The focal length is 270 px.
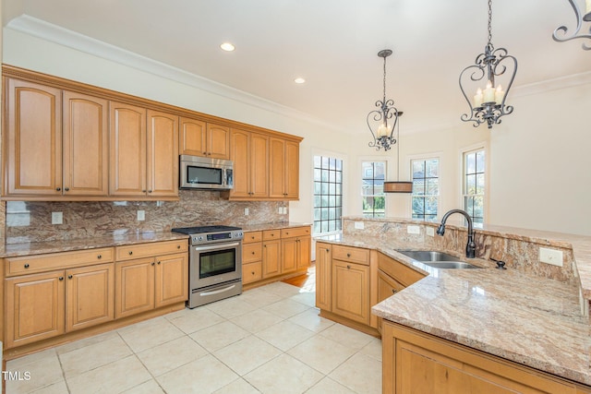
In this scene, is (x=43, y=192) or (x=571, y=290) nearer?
(x=571, y=290)

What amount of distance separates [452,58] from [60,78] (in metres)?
4.13

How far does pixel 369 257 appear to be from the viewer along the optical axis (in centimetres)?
267

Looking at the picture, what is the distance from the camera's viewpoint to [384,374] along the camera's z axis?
1.26m

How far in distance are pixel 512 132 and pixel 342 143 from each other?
3.21 m

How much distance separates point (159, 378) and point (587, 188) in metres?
5.01

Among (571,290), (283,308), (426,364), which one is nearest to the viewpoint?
(426,364)

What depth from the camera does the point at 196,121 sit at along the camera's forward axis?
3566mm

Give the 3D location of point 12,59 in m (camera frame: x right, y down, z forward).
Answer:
(-2.68, -1.30, 2.58)

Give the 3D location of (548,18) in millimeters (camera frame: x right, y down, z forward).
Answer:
(2275, -1605, 2455)

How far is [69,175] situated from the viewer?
264 cm

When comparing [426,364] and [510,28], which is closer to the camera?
[426,364]

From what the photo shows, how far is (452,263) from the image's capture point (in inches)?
84.4

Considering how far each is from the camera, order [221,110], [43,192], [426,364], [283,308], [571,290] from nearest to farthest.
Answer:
1. [426,364]
2. [571,290]
3. [43,192]
4. [283,308]
5. [221,110]

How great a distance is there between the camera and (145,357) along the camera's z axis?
2311 mm

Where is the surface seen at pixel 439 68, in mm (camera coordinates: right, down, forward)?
(1818, -1625, 3451)

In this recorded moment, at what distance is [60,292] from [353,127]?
5.76 metres

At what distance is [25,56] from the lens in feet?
8.70

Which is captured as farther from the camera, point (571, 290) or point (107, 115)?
point (107, 115)

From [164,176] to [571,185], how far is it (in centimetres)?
508

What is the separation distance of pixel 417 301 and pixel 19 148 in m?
3.35

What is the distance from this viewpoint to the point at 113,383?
2.00 metres

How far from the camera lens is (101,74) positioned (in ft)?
10.1
